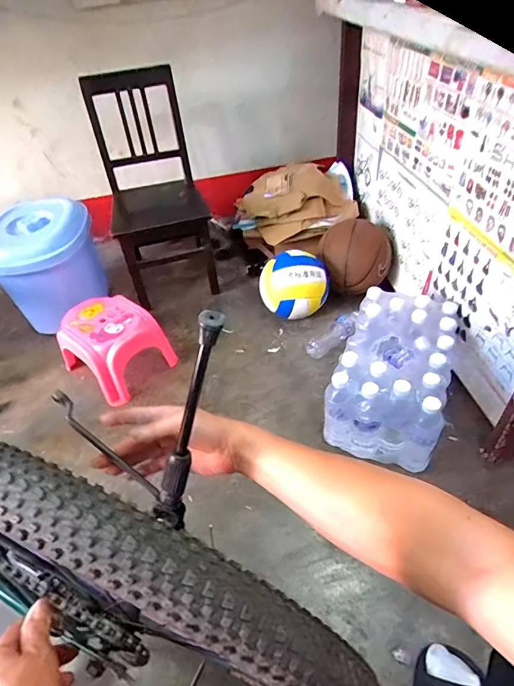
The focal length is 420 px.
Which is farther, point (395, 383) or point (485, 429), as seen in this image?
point (485, 429)

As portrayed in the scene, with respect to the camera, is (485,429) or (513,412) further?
(485,429)

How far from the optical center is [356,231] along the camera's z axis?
1.24m

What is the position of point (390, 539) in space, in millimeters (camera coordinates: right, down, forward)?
(114, 167, 355)

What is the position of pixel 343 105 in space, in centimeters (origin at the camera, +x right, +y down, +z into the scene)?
(28.9, -79.0, 139.1)

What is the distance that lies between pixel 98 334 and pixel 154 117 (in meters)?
0.73

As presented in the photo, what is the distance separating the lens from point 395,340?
0.94 m

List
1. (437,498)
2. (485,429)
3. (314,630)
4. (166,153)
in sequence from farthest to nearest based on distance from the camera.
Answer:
(166,153) > (485,429) > (437,498) > (314,630)

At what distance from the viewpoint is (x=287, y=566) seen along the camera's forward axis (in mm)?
831

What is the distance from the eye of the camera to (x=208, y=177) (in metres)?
1.72

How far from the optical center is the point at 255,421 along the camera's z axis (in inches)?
42.60

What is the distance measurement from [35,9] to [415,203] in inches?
48.81

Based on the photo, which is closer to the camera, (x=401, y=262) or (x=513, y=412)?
(x=513, y=412)

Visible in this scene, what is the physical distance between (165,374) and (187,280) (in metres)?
0.40

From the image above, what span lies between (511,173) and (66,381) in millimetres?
1190

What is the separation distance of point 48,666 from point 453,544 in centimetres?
34.8

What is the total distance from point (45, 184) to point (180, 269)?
2.154 ft

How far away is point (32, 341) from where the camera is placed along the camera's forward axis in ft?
4.43

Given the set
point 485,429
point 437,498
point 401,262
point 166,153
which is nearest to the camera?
point 437,498

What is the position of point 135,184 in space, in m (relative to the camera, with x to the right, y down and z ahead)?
(-0.442, -0.574, 1.517)

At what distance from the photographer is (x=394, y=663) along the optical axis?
697 millimetres

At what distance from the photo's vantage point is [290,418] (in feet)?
3.44

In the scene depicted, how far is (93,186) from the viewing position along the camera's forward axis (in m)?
1.58
